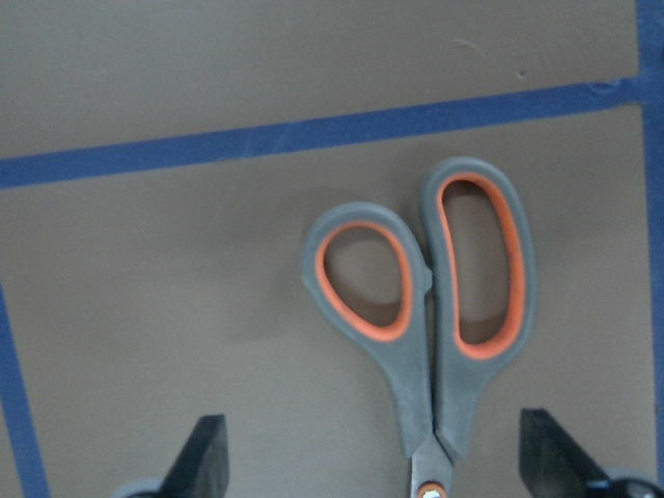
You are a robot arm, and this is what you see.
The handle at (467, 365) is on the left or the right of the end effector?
Right.

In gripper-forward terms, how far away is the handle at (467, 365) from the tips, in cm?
0.9 centimeters.

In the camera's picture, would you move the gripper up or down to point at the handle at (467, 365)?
Up.

